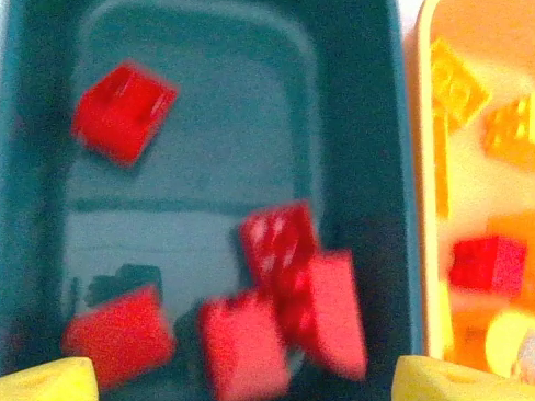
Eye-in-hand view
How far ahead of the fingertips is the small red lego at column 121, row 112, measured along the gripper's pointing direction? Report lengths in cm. Approx. 13.0 centimeters
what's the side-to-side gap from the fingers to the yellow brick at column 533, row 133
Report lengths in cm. Right by 17.1 centimeters
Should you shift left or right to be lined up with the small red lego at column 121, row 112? Left
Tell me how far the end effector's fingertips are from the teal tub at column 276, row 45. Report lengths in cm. Approx. 20.7 centimeters
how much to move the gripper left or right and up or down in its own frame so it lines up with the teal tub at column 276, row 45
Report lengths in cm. Right by 2.1 centimeters, then up by 5.3 centimeters
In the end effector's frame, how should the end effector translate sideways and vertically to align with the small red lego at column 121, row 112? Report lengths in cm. Left by 5.5 centimeters, then up by 2.9 centimeters
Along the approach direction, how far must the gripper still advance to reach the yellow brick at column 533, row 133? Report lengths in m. Approx. 0.177 meters
